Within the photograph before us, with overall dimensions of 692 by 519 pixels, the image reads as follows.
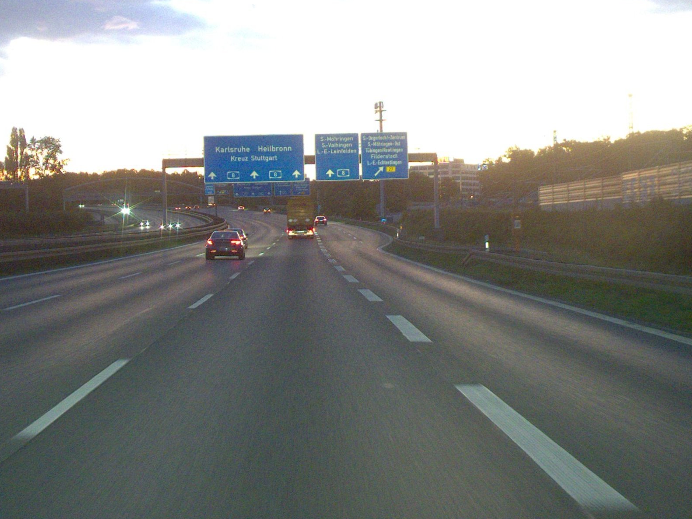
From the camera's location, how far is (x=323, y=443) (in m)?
10.5

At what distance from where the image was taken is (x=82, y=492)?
854cm

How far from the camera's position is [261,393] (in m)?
13.7

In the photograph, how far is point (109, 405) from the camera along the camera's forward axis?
41.7 feet

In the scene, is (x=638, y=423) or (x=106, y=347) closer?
(x=638, y=423)

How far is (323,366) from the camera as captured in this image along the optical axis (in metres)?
16.5

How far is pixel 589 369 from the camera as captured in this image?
53.4 ft

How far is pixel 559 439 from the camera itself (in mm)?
10920

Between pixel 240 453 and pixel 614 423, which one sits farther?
pixel 614 423

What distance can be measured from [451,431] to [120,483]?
3258mm

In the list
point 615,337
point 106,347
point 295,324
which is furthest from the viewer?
point 295,324

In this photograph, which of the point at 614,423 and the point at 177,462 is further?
the point at 614,423

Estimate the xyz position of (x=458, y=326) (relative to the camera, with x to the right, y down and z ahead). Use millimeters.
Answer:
(1731, 1021, 23089)

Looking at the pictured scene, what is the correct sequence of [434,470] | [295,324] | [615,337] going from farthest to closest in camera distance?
[295,324], [615,337], [434,470]

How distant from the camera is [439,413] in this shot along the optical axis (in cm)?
1233

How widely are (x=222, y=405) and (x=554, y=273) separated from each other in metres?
29.5

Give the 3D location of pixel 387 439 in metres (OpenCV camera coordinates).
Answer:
(0.30, 1.30, 10.89)

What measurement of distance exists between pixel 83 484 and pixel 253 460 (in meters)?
1.36

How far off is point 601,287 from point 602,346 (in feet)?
46.0

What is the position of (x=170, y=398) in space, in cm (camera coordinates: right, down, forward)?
(-156, 123, 1325)

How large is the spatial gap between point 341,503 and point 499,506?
872 mm

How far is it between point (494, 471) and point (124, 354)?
9080 mm

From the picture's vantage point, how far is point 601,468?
9.66m
